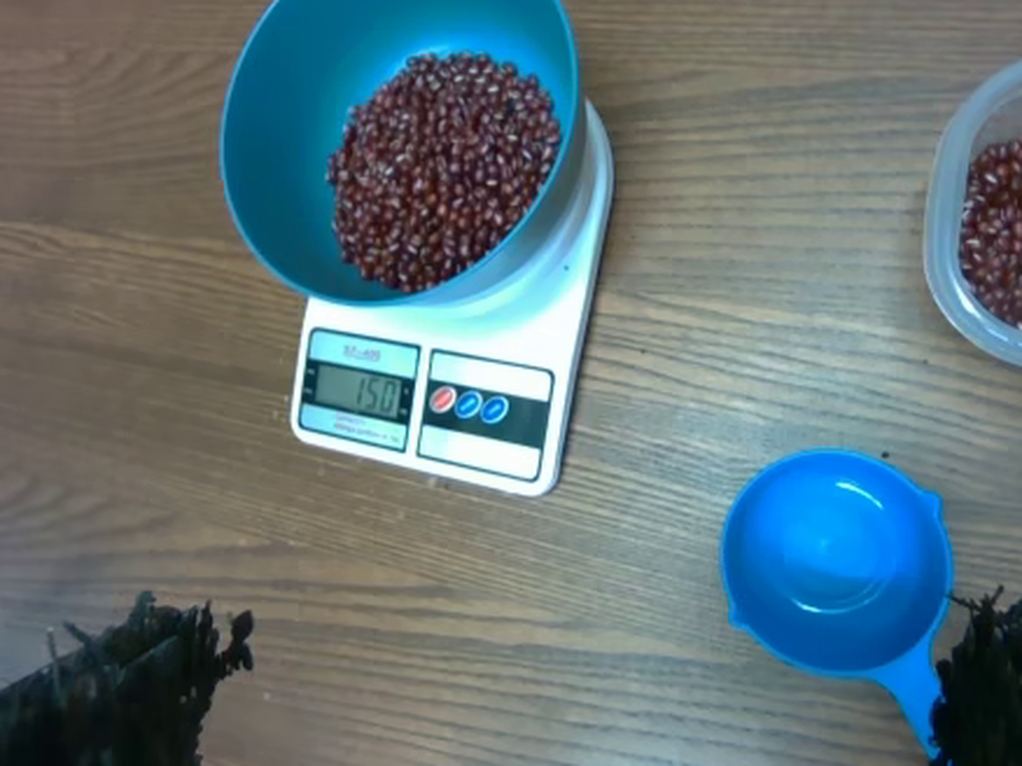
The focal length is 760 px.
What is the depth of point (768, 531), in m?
0.318
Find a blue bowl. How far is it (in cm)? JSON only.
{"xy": [367, 12], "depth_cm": 35.8}
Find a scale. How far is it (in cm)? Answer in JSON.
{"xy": [435, 384], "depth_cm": 38.5}
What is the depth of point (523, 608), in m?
0.379
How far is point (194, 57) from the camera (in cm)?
48.4
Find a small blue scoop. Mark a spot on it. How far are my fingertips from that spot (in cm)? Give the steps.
Where the fingertips would meet: pixel (588, 650), depth ≈ 9.5 cm
Small blue scoop: pixel (838, 566), depth ≈ 31.7 cm
Forward = object depth - fingertip depth = 31.7 - 9.5 = 22.2 cm
Right of the fingertips ≈ 10.5 cm
Down from the fingertips ≈ 4.7 cm
Total distance = sqrt(forward^2 + right^2 + down^2) = sqrt(22.2^2 + 10.5^2 + 4.7^2) = 25.0 cm
